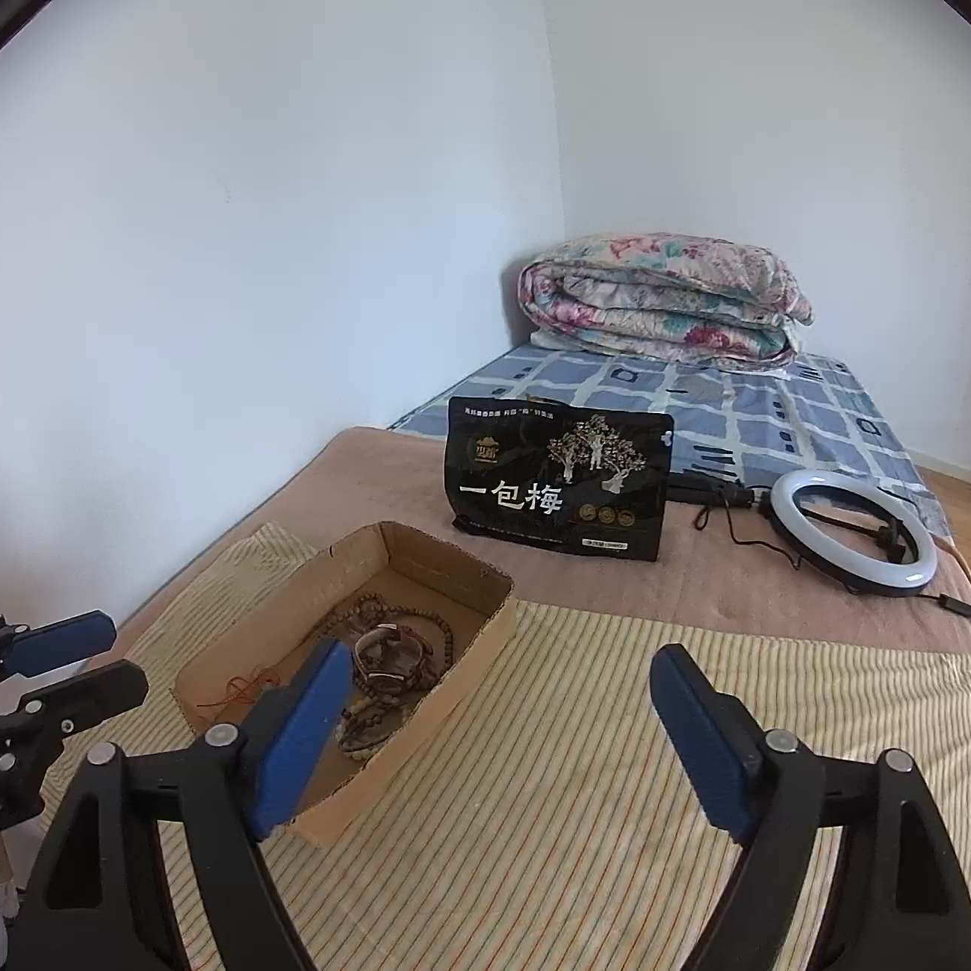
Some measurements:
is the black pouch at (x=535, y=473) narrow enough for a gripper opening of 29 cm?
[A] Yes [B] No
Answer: A
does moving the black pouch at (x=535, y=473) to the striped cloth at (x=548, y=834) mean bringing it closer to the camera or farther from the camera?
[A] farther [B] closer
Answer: B
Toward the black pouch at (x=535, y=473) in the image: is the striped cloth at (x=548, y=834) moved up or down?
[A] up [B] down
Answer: A
